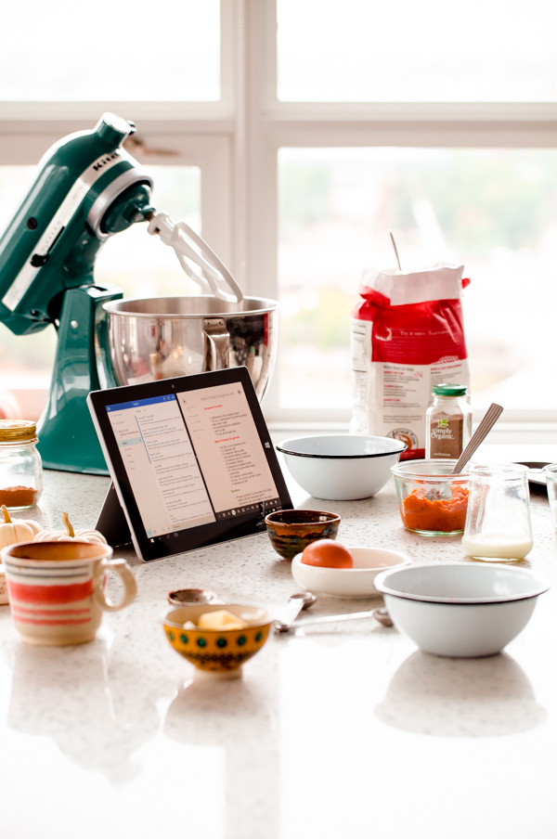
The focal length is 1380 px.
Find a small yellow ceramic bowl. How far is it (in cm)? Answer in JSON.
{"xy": [217, 640], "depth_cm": 125.9}
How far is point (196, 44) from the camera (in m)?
2.825
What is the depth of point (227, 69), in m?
2.798
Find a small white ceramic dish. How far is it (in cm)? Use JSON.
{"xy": [460, 605], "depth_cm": 128.9}
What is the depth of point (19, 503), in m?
1.848
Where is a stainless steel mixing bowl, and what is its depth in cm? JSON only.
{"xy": [191, 337], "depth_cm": 182.8}
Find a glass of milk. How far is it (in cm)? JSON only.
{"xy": [498, 513], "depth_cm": 158.3}
